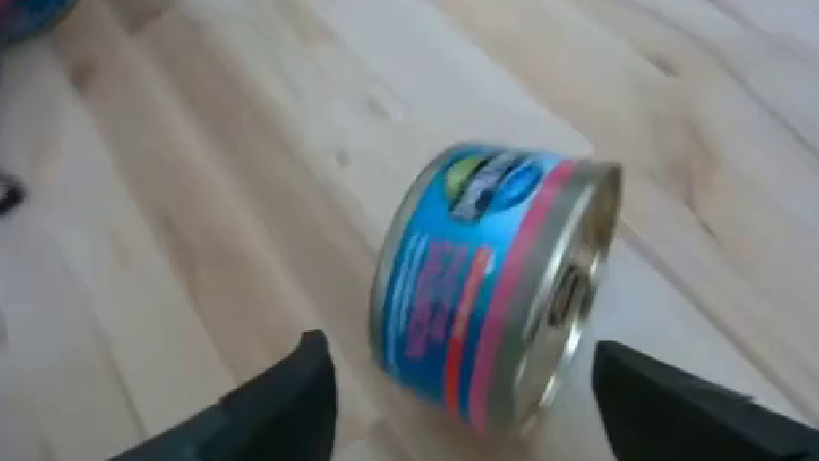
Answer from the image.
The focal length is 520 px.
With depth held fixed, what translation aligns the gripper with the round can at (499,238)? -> 1 centimeter right; 2 centimeters up
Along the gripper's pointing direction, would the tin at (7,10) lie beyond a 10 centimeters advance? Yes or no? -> yes
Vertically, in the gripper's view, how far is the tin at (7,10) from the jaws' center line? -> 9 centimeters up
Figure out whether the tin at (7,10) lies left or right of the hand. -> left
